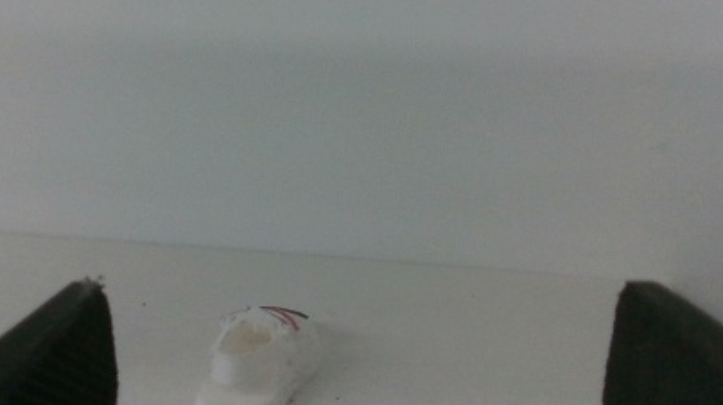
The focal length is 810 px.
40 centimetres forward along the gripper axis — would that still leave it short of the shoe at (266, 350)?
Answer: No.
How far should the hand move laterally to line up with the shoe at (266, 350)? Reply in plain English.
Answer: The TCP must translate sideways to align with the shoe at (266, 350), by 3.6 centimetres left.
